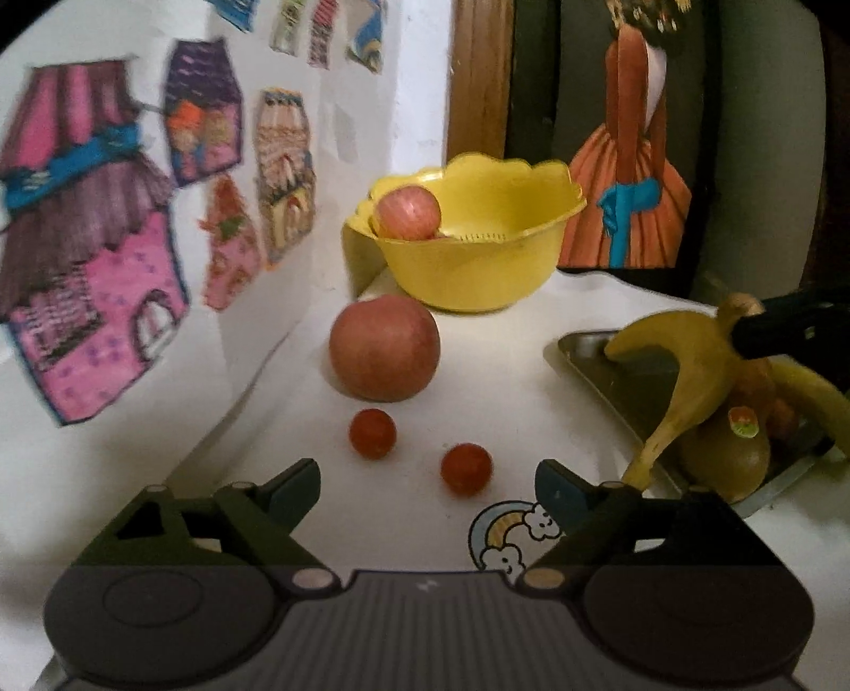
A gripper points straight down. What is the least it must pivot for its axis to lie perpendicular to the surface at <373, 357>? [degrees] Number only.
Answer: 72
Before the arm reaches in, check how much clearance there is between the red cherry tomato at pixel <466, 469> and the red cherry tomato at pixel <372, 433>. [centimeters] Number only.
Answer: 3
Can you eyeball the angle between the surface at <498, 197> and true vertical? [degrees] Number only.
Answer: 4
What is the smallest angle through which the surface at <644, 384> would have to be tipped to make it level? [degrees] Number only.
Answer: 2
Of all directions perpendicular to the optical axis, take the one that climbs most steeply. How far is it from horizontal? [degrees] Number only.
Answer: 61
